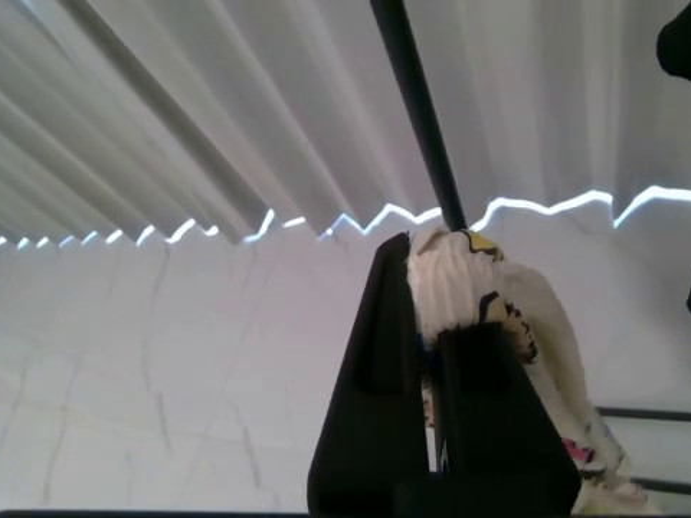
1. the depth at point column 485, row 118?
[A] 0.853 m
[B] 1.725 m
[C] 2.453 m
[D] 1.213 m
D
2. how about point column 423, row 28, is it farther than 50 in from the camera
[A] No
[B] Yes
A
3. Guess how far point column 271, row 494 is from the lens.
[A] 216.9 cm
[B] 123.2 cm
B
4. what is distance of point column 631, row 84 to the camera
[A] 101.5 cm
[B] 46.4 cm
A
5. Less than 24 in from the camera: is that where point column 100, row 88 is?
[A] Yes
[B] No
B
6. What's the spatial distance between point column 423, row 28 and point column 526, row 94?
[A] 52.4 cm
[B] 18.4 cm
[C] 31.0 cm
C
